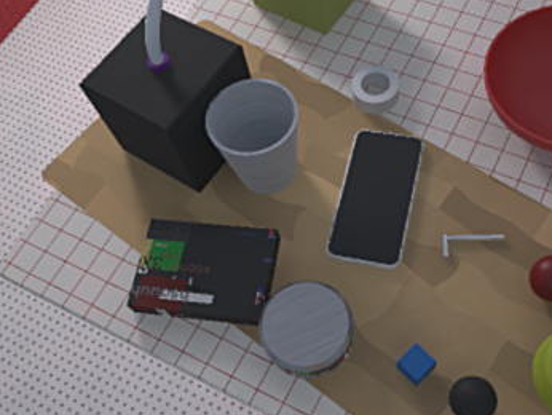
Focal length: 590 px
The phone seen at x=375, y=200 vs the cube seen at x=417, y=364, which is nearer the lens?
Pretty sure it's the cube.

Estimate how far from the lens the box seen at x=205, y=272 is. [centimetres] No need to be exact.
About 57 centimeters from the camera.

distance from camera to the surface at x=243, y=80 (centimetres)? No need to be exact.
About 61 centimeters.

How far is it from the cube seen at x=417, y=364 over to the phone seen at x=375, y=200 (centimetres)? No need to be exact.
It comes to 18 centimeters.

